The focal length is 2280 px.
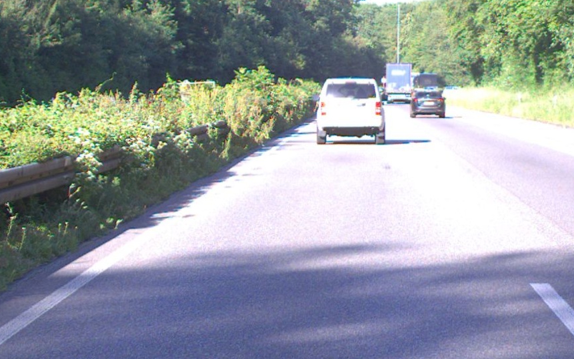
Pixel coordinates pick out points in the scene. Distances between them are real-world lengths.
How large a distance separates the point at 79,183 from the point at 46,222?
1.83 metres

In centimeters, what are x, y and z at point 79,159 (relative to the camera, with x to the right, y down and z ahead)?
(-218, -21, 2424)

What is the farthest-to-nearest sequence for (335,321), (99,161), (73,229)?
1. (99,161)
2. (73,229)
3. (335,321)

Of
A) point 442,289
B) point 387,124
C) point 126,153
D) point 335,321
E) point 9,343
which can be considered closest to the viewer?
point 9,343

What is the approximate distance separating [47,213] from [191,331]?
339 inches

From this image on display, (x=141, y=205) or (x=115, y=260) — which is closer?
(x=115, y=260)

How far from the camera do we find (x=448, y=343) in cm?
1379

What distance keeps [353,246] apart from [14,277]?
5611 millimetres

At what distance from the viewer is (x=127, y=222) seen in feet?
77.9

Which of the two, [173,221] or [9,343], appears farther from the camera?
[173,221]

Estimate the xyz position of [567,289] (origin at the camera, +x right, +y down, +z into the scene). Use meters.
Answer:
(2.14, 0.84, 17.39)

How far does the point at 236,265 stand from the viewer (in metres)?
19.4

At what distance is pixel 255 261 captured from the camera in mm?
20081

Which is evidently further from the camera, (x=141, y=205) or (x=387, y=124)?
(x=387, y=124)

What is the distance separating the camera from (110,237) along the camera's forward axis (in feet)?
74.9

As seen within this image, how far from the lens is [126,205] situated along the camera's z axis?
25461 millimetres

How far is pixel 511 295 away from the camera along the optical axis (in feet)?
55.6

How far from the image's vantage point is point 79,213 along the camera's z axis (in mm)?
22800

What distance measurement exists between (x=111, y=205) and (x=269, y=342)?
11323 mm

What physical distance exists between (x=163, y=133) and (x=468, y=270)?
14.2 metres

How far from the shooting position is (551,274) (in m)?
18.8

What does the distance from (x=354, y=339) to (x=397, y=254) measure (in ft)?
23.1

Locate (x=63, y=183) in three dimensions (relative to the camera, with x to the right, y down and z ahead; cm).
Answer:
(-226, 3, 2326)
